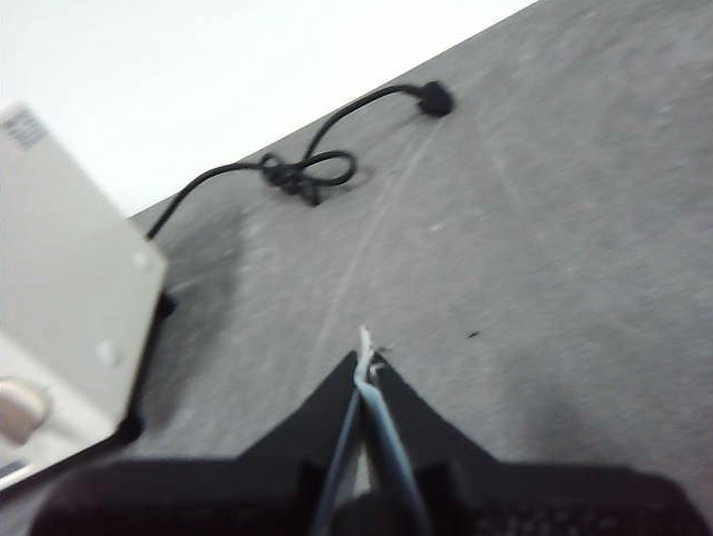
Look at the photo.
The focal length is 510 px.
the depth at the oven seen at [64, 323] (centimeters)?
~30.9 cm
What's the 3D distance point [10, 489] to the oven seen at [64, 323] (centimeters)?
~15.9 cm
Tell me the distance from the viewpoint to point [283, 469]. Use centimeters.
~5.7 cm
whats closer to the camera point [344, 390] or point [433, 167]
point [344, 390]
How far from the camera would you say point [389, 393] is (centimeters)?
~10.3 cm
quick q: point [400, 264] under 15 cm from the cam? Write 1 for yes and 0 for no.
0
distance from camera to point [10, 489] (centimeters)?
~37.0 cm
